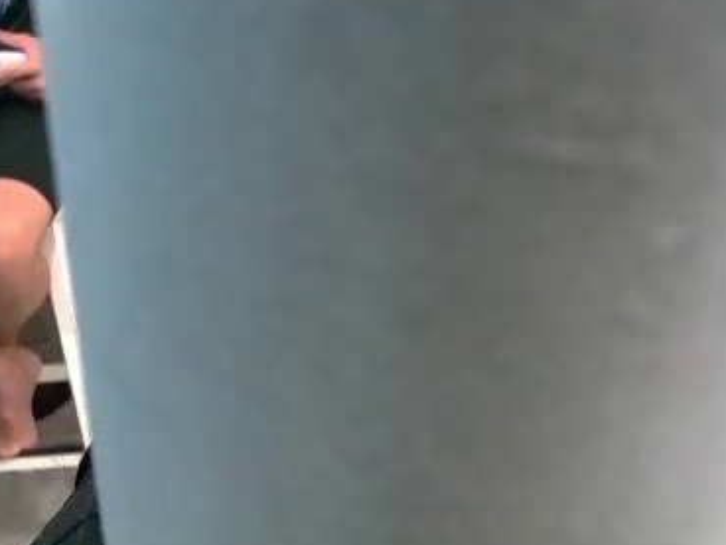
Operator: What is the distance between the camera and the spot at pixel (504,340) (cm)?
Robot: 4.5
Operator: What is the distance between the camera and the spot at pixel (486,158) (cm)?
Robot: 4.2
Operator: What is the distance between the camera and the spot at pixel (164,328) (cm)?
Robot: 4.7
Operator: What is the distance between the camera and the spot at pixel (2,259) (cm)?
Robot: 96.3
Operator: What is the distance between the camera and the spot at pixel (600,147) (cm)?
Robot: 4.1
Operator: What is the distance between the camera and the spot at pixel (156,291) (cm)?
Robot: 4.7
